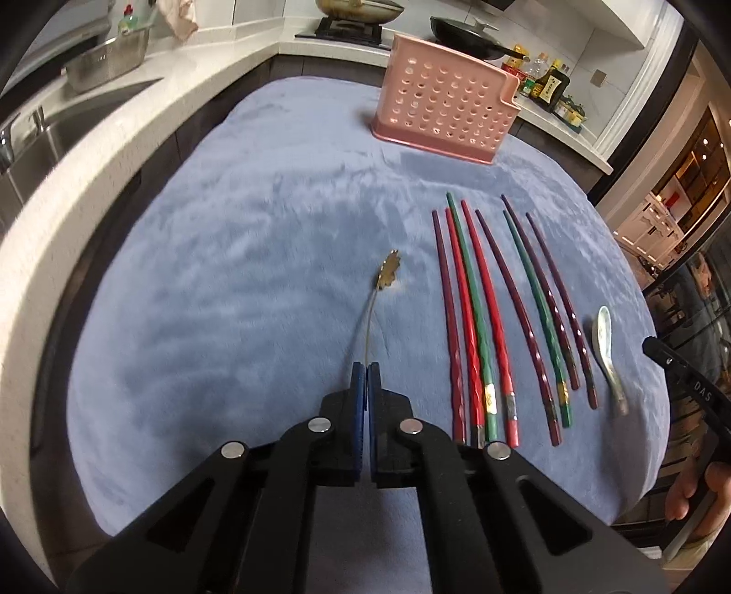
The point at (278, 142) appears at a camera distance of 27.3 cm.
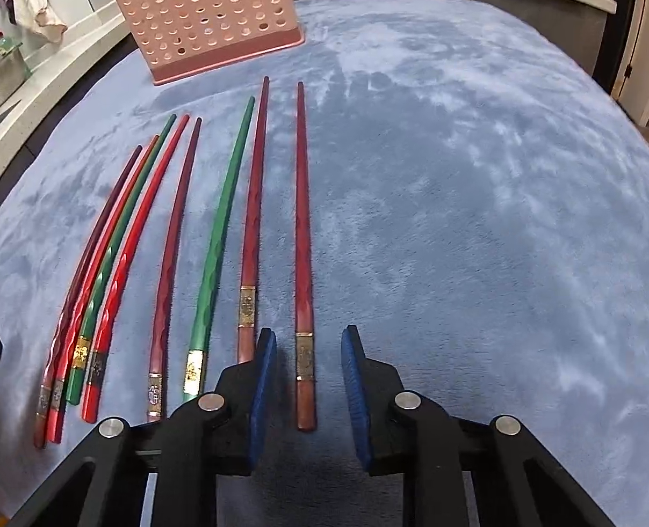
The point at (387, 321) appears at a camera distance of 13.4 cm.
